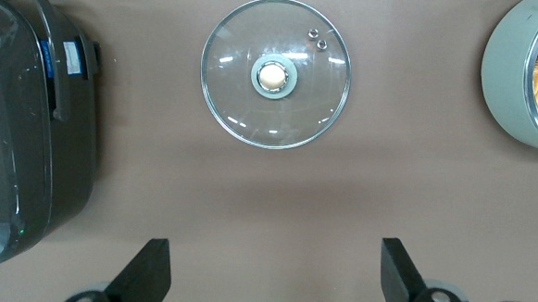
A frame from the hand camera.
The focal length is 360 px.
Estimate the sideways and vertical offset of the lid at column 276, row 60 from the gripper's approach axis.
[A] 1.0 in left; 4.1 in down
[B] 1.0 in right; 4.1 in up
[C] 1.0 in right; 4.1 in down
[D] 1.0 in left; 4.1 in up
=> [D] 1.0 in left; 4.1 in up
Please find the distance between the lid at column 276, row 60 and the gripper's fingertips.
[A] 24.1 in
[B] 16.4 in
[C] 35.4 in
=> [B] 16.4 in
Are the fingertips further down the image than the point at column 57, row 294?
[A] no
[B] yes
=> [A] no
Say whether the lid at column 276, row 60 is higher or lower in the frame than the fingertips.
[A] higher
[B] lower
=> [A] higher
